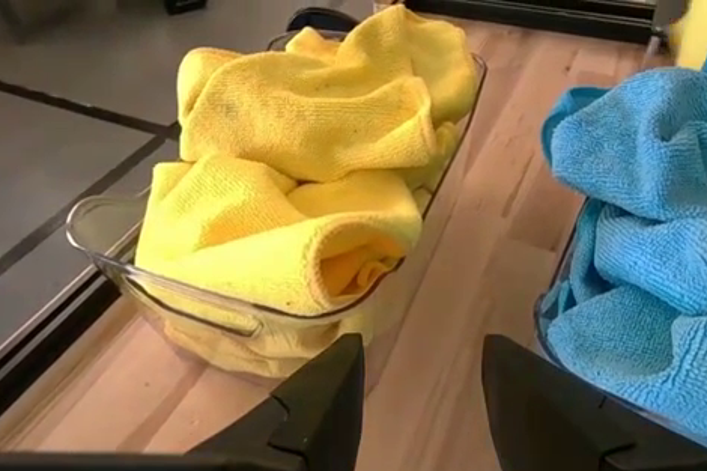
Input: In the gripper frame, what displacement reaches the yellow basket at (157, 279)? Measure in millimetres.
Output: 113 mm to the left, 21 mm down, 109 mm forward
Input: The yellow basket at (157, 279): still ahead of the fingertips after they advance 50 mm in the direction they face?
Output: Yes
